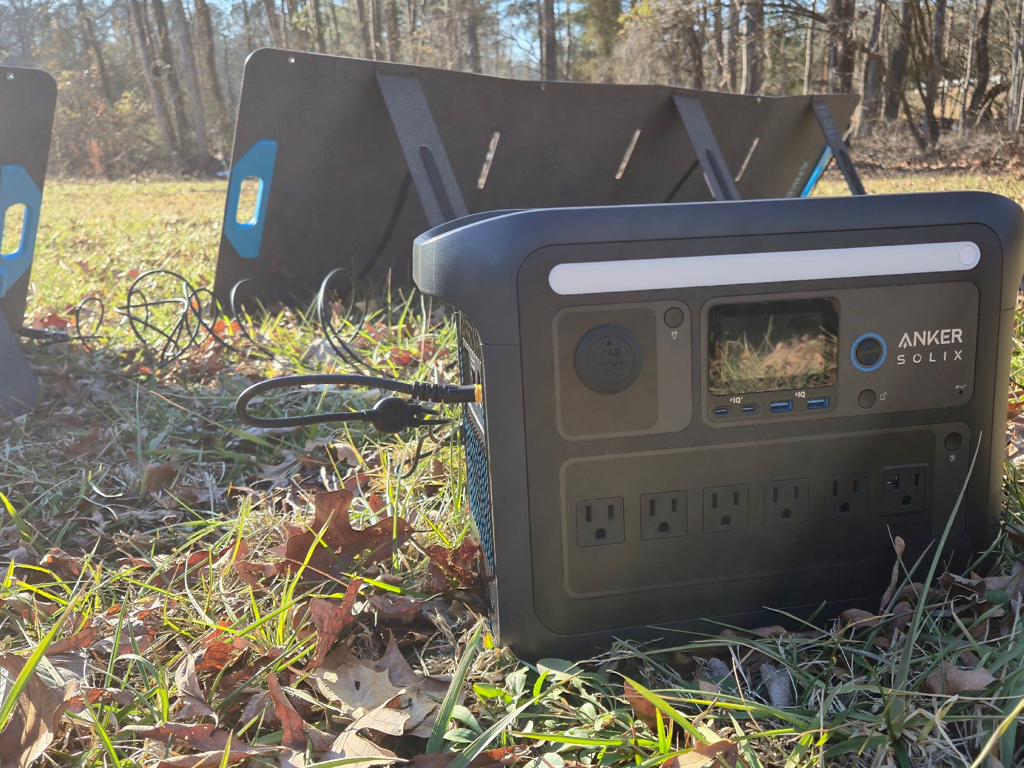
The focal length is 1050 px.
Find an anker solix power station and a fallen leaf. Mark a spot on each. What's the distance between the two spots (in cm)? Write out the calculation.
Anker solix power station: at (726, 402), depth ≈ 65.2 cm
Fallen leaf: at (200, 738), depth ≈ 63.0 cm
Difference across the image ≈ 37.8 cm
Depth difference = 65.2 - 63.0 = 2.2 cm
Distance = √(difference across the image² + depth difference²) = √(37.8² + 2.2²) = 37.9 cm
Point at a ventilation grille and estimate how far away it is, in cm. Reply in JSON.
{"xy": [476, 439], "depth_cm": 70.2}
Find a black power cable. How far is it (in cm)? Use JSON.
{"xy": [376, 414], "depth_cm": 70.5}
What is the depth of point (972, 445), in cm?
69.3
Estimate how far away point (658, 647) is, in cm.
69.0
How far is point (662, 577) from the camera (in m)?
0.676
